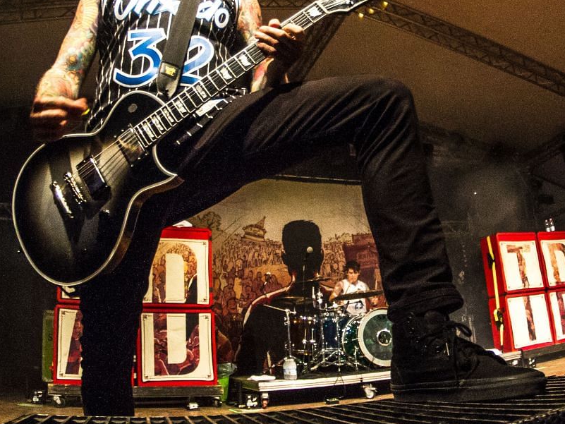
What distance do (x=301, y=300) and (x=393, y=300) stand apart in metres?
7.80

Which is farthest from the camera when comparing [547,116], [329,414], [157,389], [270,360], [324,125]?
[547,116]

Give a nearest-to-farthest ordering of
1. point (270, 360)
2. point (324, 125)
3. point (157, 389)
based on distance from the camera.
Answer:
point (324, 125), point (157, 389), point (270, 360)

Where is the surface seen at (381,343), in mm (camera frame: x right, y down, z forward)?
(1361, 1735, 8699)

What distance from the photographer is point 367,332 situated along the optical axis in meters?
8.70

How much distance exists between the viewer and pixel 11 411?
23.0 ft

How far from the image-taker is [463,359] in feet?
4.99

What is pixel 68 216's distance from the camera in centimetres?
212

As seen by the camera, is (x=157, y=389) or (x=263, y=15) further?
(x=263, y=15)

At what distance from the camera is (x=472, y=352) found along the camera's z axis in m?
1.55

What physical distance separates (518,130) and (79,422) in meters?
14.1

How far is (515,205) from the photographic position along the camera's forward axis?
15.3 meters

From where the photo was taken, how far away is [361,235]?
552 inches

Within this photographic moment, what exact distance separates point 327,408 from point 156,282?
601cm

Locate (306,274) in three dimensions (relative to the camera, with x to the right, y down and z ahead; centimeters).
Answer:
(53, 124, 1322)

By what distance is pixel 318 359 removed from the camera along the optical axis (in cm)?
890

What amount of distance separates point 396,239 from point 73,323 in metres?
6.42

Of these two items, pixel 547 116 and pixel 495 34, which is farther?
pixel 547 116

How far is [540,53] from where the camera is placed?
11103 mm

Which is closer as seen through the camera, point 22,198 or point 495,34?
point 22,198

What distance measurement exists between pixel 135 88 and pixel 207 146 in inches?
16.1

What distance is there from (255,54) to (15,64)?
10.3 meters

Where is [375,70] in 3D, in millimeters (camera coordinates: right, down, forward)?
(1794, -2710, 11751)
